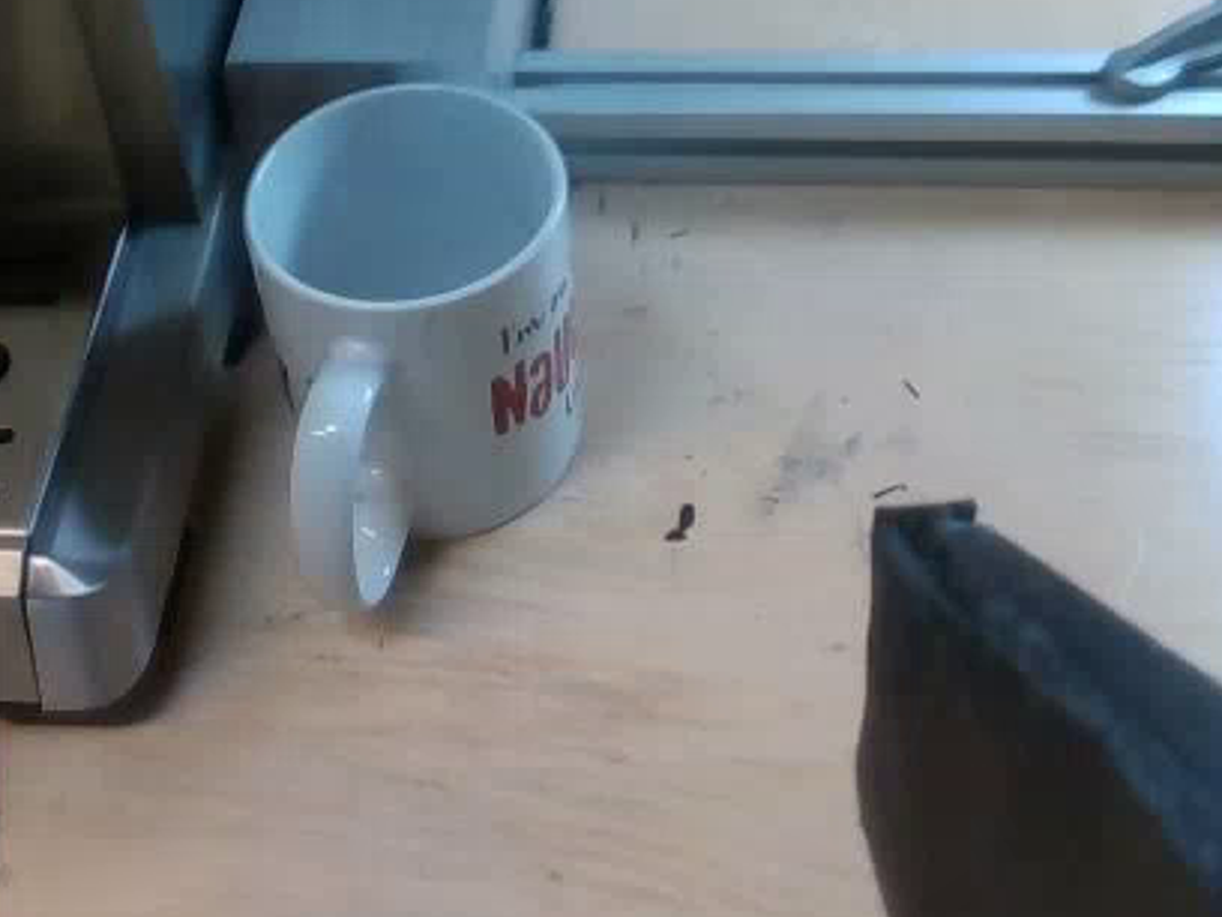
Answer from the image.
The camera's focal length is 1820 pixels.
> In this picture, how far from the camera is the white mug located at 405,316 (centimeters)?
43.3
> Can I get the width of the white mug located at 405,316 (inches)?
2.9
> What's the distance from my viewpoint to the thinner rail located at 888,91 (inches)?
21.7
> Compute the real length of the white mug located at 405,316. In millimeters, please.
121
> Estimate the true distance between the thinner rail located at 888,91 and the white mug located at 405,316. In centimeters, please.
20.0
